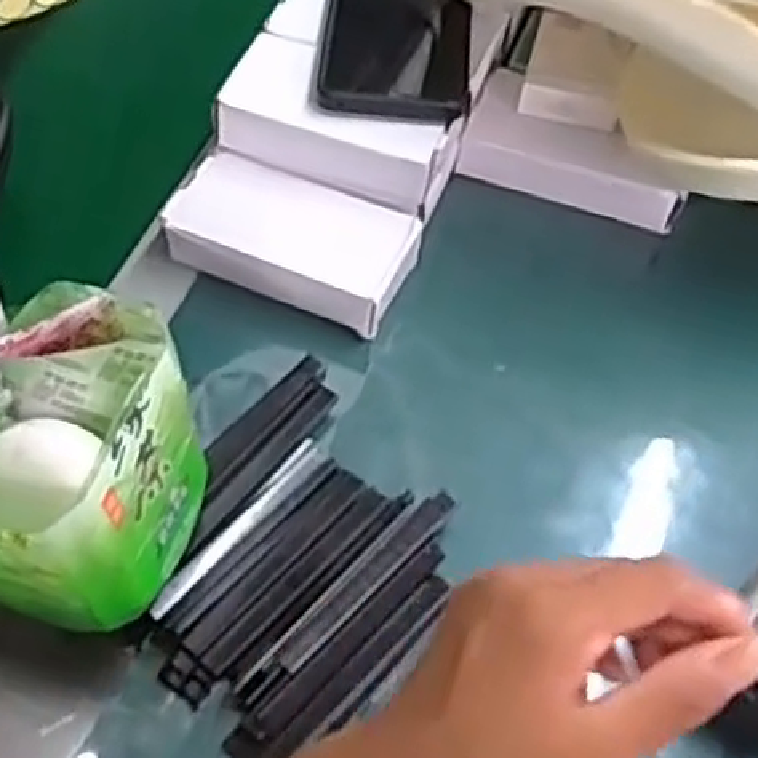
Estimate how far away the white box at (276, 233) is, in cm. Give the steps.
Edges: (177, 191), (403, 284)
Actual size ≈ 13.1 cm
Apparent size = √((403 - 177)² + (284 - 191)²) = 244 px
Focal length ≈ 1080 px
Depth = focal length · actual size / apparent size = 1080 · 13.1 / 244 = 58.0 cm
